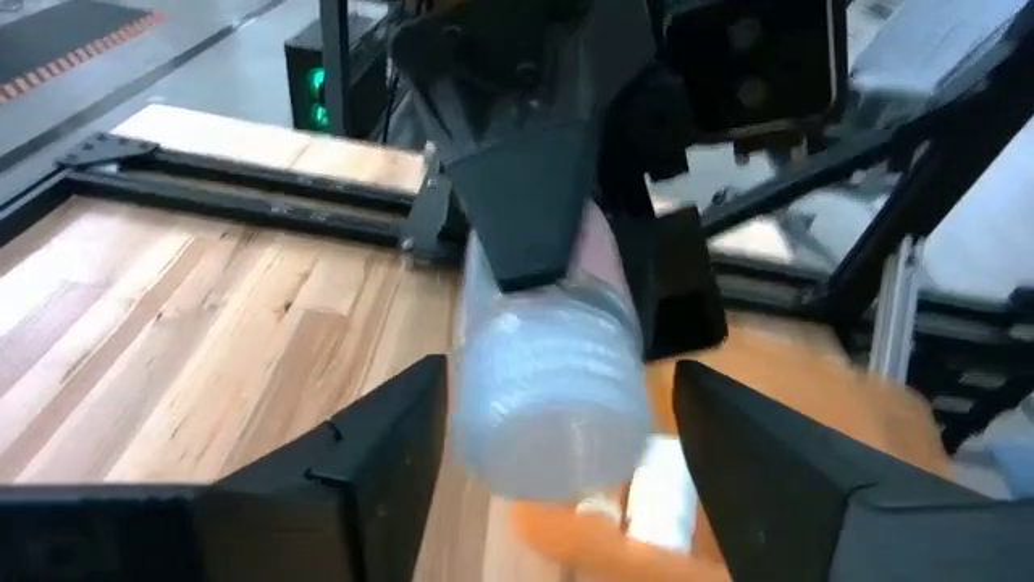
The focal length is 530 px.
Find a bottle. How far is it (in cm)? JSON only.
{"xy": [551, 414], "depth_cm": 8.7}
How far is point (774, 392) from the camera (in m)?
0.392
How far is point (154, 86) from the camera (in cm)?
235.7
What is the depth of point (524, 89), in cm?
12.2
